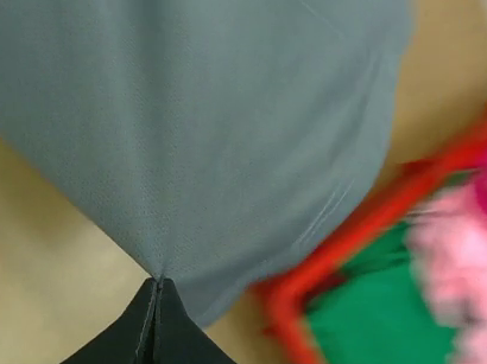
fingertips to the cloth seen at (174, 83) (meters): 0.223
